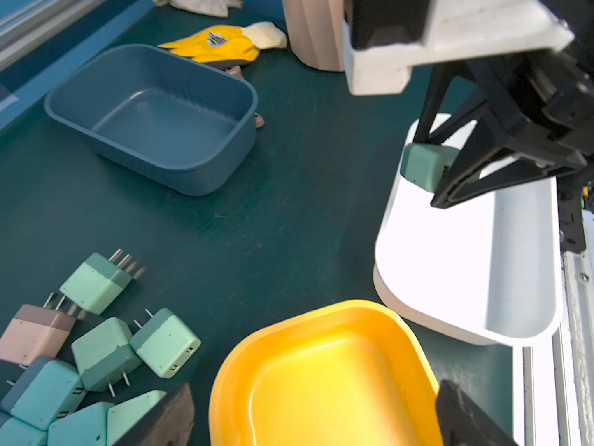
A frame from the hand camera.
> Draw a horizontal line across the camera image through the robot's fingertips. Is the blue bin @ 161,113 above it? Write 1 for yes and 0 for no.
1.
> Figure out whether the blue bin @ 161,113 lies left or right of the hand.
Looks like left.
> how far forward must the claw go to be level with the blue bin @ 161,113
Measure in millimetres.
It's 366 mm.
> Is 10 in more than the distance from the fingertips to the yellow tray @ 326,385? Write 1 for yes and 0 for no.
1
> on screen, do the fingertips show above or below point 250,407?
The fingertips appear above point 250,407 in the picture.
